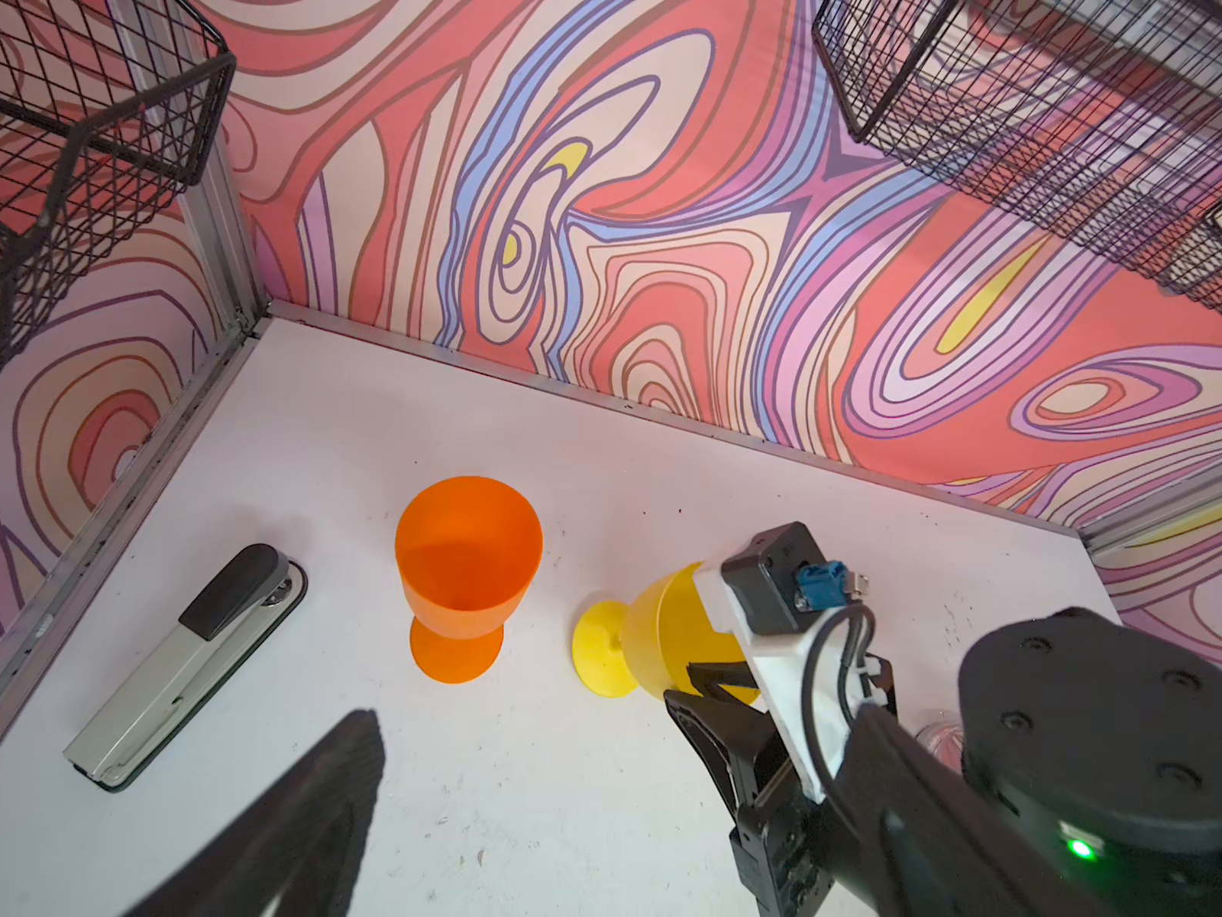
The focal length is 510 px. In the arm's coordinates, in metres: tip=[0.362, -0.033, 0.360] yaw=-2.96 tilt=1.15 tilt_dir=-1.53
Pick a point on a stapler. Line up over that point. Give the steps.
Stapler: at (253, 594)
Where the gripper would land: (446, 846)
Error right in the picture ≈ -0.157 m
Error up in the picture ≈ 0.129 m
Picture right, in the arm's axes = (cos(yaw), sin(yaw)) = (cos(-2.96), sin(-2.96)) = (-0.984, -0.181)
Picture up, in the arm's axes = (-sin(yaw), cos(yaw)) = (0.181, -0.984)
Move = error right × picture right + error up × picture up = -0.157 × (-0.984, -0.181) + 0.129 × (0.181, -0.984) = (0.178, -0.099) m
New position = tip + move = (0.362, -0.033) + (0.178, -0.099) = (0.540, -0.132) m
Length of the move = √(0.178² + (-0.099)²) = 0.204 m
Lined up before the move (within 0.02 m)? 0.204 ≥ 0.02, so no
